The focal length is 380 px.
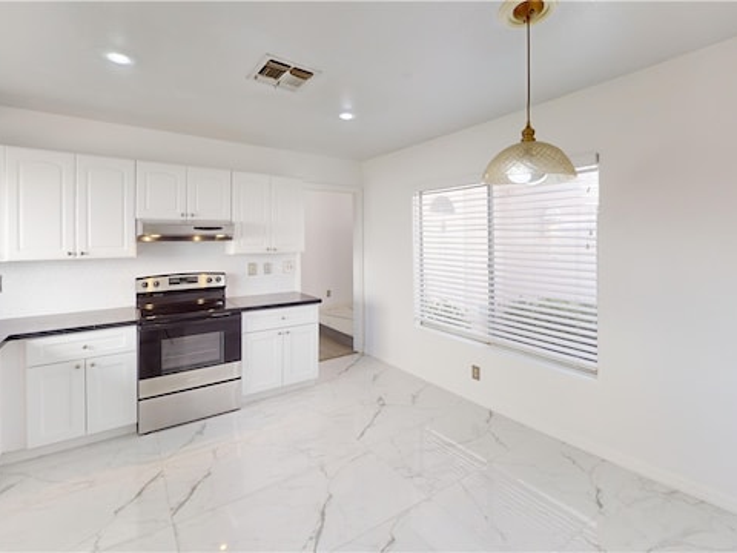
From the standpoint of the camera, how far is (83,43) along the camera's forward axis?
1.99 metres

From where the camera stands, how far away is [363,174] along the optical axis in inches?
191

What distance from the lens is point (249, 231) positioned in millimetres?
3749

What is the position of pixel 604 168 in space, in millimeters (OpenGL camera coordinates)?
(1546, 711, -2537)

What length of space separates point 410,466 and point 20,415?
259cm

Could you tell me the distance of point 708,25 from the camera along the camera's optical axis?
1887 millimetres

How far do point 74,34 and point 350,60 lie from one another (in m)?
1.40

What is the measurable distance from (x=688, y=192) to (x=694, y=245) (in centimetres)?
30

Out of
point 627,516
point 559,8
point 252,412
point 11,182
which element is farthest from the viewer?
point 252,412

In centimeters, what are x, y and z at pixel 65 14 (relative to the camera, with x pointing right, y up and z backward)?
(-139, 120, -174)

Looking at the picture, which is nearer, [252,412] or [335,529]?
[335,529]

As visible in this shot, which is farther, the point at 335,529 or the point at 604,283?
the point at 604,283

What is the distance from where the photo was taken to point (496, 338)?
3.38 metres

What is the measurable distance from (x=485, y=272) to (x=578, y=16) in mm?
2047

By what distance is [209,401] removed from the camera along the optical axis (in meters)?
3.20

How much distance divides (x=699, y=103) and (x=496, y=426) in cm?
248

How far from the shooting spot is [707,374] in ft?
7.10

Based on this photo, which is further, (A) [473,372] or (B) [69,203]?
(A) [473,372]

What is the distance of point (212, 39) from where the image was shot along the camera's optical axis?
1.95 m

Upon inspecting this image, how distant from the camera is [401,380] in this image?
161 inches

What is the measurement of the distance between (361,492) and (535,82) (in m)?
2.78

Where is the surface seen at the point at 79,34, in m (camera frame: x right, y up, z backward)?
(-1.45, 1.21, -1.90)

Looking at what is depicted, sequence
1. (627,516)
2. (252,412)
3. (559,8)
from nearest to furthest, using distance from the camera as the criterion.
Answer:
(559,8) → (627,516) → (252,412)
